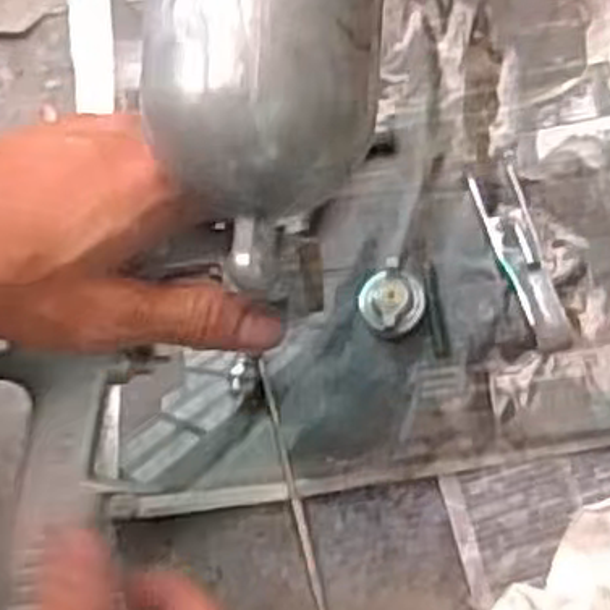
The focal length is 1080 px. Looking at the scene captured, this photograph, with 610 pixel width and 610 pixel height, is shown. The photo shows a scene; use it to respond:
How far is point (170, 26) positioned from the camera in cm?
31.4

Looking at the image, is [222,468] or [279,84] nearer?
[279,84]

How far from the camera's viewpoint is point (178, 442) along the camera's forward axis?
0.520m

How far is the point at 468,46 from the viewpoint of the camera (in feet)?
1.787

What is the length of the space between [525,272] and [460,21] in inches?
5.38

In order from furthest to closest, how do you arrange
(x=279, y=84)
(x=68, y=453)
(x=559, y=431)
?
(x=559, y=431)
(x=68, y=453)
(x=279, y=84)

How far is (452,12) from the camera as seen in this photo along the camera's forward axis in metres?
0.543

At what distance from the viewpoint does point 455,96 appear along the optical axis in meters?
0.540

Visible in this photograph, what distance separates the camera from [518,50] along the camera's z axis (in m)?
0.541

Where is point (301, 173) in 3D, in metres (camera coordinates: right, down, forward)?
(-0.001, -0.038, 0.317)

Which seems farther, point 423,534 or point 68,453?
point 423,534

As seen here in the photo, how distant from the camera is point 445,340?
0.516m

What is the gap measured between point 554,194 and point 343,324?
12.0cm

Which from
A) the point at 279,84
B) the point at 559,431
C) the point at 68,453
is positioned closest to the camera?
the point at 279,84

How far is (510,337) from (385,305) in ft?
0.203

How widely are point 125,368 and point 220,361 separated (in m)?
0.136

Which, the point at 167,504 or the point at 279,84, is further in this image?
the point at 167,504

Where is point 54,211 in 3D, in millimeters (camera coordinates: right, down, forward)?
(-75, -29, 340)

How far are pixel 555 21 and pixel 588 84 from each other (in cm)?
3.9

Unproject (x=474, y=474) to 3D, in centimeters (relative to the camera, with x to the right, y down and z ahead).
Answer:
(7.8, 7.7, 50.1)

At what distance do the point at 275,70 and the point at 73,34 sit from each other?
30.0 centimetres

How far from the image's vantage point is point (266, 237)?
1.093 feet

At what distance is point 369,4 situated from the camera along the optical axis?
31.9 centimetres
